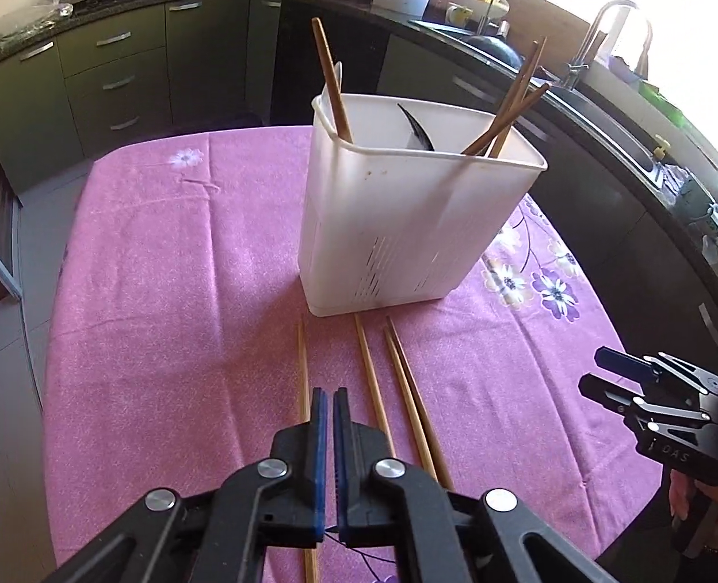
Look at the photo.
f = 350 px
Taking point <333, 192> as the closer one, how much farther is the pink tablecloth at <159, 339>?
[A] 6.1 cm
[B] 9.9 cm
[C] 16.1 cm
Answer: A
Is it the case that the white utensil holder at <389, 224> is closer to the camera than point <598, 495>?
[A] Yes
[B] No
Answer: A
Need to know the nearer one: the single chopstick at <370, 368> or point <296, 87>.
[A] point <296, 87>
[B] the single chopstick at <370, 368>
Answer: B
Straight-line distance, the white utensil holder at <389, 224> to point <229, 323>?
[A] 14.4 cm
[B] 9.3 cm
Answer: A
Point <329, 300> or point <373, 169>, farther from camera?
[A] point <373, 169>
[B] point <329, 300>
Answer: B
